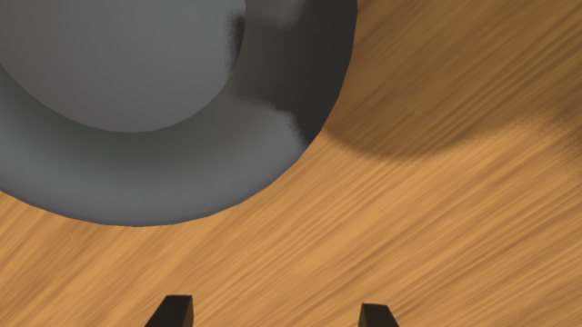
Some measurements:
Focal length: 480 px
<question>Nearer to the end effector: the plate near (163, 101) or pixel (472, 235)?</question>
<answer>the plate</answer>
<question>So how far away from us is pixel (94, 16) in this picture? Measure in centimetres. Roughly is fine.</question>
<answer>15cm</answer>
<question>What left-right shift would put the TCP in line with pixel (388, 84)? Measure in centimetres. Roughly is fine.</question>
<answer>right by 4cm</answer>
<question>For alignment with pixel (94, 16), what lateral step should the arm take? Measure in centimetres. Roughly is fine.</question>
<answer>left by 6cm</answer>
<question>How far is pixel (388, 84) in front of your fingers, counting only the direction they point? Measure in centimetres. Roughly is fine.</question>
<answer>9cm</answer>
